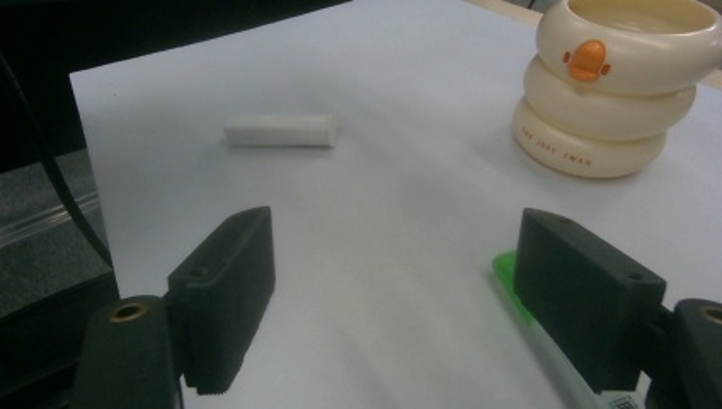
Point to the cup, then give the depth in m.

(607, 94), 0.220 m

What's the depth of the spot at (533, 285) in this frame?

around 0.093 m

